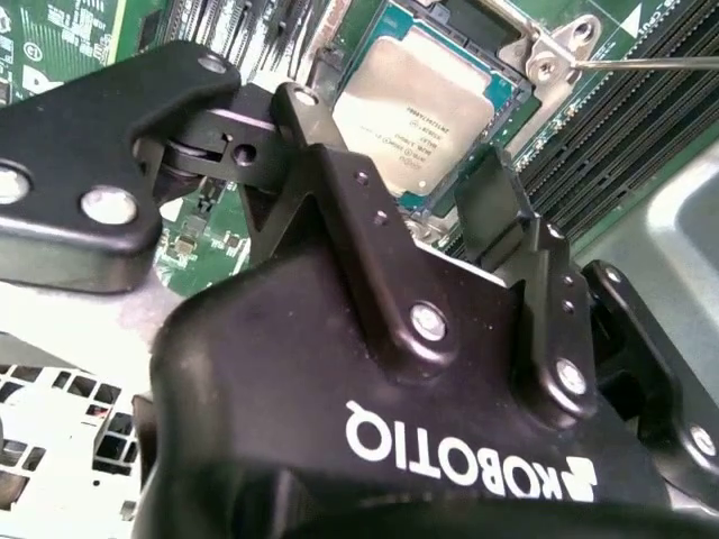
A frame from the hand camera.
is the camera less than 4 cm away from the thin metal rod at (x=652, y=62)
No.
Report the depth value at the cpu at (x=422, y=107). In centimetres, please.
13.5 cm.
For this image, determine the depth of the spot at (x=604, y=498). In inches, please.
2.5 in.
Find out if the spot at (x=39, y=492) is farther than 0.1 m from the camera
Yes.
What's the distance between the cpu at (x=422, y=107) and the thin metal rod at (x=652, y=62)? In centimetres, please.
5.9 cm.
